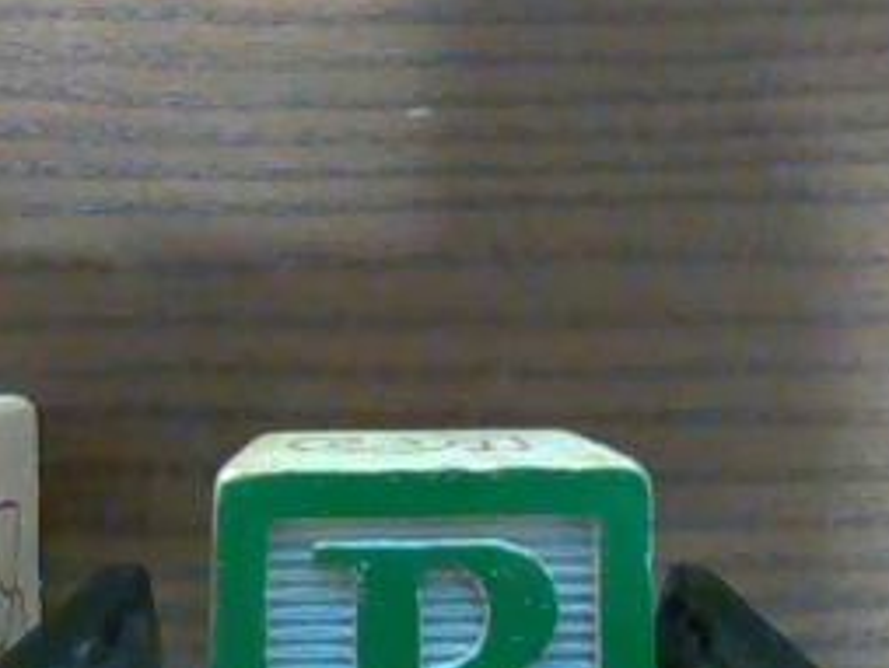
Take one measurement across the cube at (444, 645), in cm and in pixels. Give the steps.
True span ≈ 3.0 cm
Opposite edges: (215, 645), (652, 645)
Span in pixels = 652 − 215 = 437 px
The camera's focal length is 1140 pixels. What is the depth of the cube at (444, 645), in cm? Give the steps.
Depth = focal length × true span ÷ span in pixels = 1140 × 3.0 ÷ 437 = 7.8 cm
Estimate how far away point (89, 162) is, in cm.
10.8
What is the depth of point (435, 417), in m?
0.107
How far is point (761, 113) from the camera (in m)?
0.111
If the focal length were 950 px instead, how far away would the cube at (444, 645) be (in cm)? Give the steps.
Depth = focal length × true span ÷ span in pixels = 950 × 3.0 ÷ 437 = 6.5 cm
